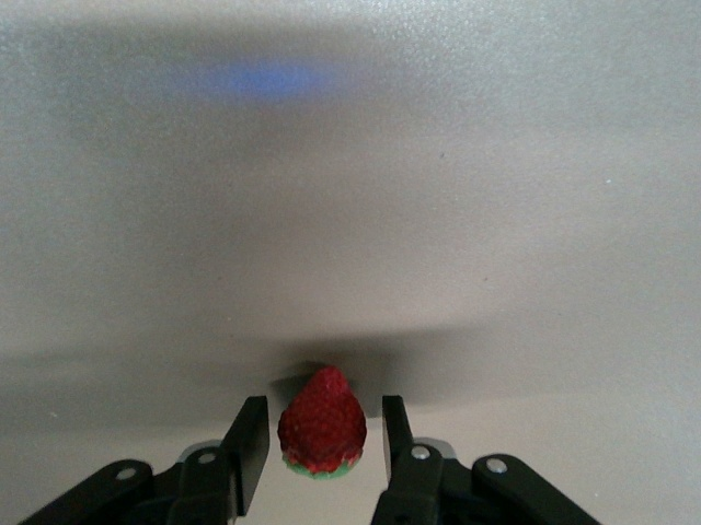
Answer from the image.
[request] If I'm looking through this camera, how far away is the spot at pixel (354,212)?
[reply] 13.1 cm from the camera.
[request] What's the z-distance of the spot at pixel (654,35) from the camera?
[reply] The depth is 11.2 cm.
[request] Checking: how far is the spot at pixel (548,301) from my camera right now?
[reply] I'd say 15.1 cm.
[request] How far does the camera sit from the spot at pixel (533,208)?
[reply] Depth: 13.4 cm.
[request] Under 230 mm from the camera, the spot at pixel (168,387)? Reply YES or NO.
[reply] YES
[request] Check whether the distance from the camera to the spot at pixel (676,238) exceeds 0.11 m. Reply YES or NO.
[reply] YES
